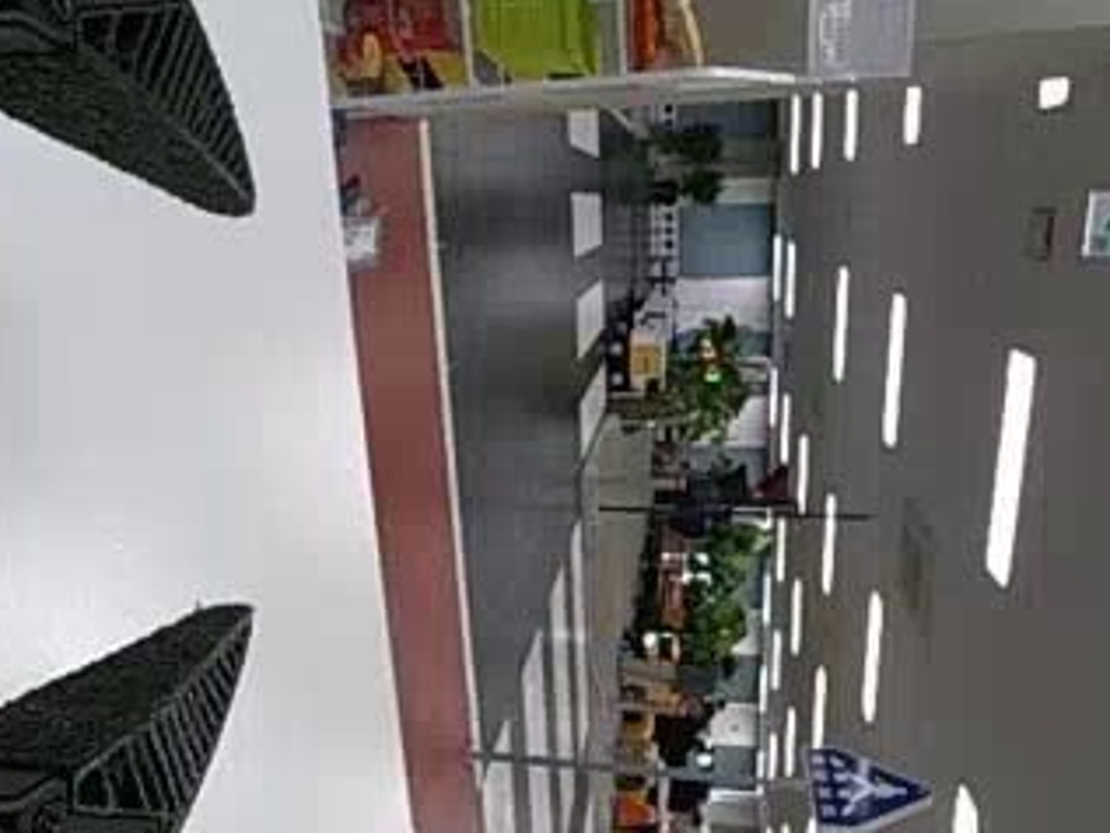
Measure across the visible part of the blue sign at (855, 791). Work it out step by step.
Actual size ~ 44.6 cm
Edges: (814, 791), (929, 791)
Size in pixels = 929 - 814 = 115 px
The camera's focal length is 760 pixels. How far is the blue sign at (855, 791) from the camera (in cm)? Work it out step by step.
Distance = focal length * actual size / size in pixels = 760 * 44.6 / 115 = 294.7 cm
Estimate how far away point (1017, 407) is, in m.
3.901
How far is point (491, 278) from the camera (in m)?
3.940
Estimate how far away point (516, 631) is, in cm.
439.4
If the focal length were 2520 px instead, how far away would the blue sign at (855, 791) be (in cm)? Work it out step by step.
Distance = focal length * actual size / size in pixels = 2520 * 44.6 / 115 = 977.3 cm
